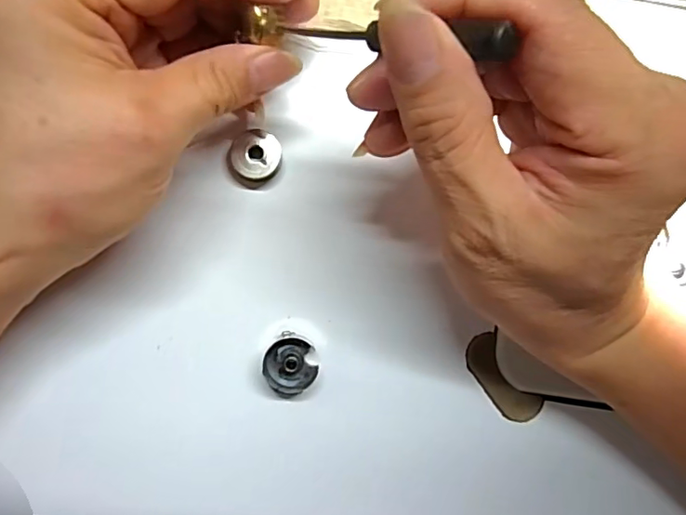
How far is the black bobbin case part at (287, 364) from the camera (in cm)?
22.5
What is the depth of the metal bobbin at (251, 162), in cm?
22.5
